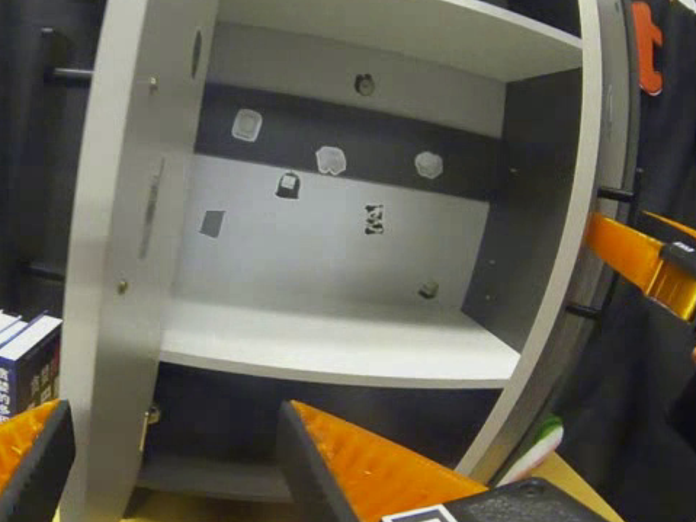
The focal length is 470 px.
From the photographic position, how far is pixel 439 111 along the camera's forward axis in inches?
27.16

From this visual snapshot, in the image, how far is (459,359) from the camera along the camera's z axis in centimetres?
52.5

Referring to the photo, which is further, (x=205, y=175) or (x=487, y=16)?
(x=205, y=175)

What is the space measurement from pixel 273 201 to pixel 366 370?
1.105 feet

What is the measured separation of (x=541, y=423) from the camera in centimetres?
47.2

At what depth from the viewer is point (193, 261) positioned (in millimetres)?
667

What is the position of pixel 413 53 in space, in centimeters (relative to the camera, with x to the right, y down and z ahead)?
(12.1, -34.1, 63.7)

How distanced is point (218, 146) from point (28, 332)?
40.0 cm

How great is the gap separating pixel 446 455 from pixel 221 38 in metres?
0.762

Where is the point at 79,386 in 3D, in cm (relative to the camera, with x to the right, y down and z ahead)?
(-9.5, 5.7, 14.7)

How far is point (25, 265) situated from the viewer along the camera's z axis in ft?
2.057

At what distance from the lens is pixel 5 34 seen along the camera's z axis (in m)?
0.480

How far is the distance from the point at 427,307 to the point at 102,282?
65.5 cm

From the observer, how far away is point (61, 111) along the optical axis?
0.574m

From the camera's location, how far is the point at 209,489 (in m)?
0.442

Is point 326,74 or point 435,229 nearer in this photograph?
point 326,74

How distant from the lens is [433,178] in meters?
0.713

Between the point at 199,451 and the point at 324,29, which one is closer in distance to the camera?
the point at 199,451

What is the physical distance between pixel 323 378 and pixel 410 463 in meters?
0.328

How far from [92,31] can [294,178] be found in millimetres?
414

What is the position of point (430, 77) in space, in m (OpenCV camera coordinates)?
(0.148, -0.310, 0.673)
